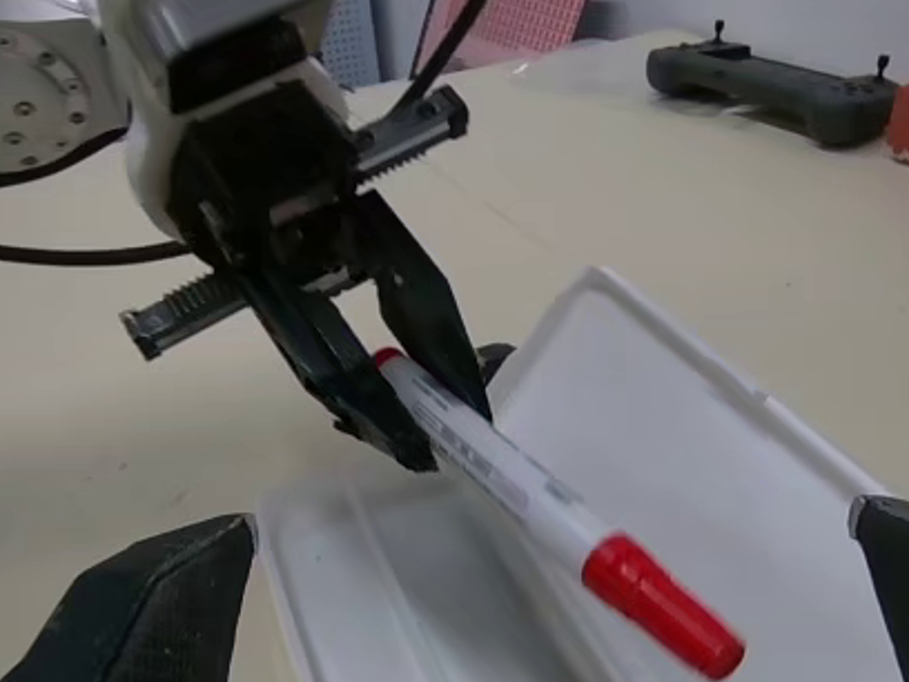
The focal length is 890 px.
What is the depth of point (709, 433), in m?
0.265
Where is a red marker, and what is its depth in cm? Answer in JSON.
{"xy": [604, 556], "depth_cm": 18.3}
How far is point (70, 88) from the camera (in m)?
0.261
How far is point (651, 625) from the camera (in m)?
0.176
